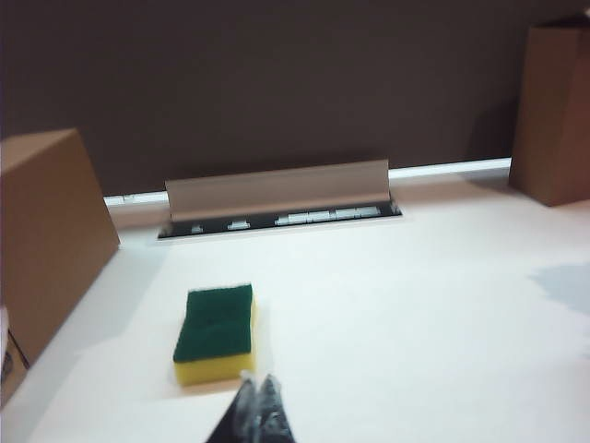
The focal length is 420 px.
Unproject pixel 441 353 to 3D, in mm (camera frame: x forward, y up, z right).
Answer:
(387, -123, 129)

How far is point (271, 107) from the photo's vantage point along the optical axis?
67.2 centimetres

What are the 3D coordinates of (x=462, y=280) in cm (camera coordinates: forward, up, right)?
(48.2, -6.9, 18.6)

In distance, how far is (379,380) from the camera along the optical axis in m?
0.37

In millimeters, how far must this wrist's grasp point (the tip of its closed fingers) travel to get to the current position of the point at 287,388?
293

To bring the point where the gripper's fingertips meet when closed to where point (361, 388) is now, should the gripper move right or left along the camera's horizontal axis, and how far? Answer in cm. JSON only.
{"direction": "right", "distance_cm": 6.2}

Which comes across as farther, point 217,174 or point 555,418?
point 217,174

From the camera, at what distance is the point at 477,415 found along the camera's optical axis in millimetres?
328

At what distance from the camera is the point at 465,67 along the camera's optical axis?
65.3 centimetres

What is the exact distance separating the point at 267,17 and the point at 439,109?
1.000 ft

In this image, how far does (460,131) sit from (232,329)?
51.9cm

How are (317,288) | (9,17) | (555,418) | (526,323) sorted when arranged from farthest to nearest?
(9,17)
(317,288)
(526,323)
(555,418)

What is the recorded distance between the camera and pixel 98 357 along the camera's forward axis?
42.2 cm

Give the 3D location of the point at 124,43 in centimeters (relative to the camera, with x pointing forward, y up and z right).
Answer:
(61.9, 25.9, -25.8)

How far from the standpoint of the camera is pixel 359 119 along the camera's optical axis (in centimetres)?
68.7

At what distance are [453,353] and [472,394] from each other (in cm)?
4.5

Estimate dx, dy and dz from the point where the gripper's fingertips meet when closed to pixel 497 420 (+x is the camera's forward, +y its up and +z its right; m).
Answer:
(0.227, -0.116, 0.160)

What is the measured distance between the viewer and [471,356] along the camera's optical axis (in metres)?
0.38

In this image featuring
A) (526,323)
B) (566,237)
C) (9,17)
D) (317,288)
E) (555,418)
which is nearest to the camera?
(555,418)

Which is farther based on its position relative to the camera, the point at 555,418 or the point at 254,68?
the point at 254,68

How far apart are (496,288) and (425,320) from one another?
0.10 meters

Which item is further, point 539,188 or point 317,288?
point 539,188

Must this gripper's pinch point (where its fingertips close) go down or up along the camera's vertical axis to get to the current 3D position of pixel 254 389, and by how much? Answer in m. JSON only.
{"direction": "down", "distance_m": 0.110}

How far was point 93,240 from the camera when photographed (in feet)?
1.80

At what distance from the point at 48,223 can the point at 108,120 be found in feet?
0.89

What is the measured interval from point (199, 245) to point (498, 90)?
0.53m

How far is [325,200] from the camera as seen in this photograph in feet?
2.33
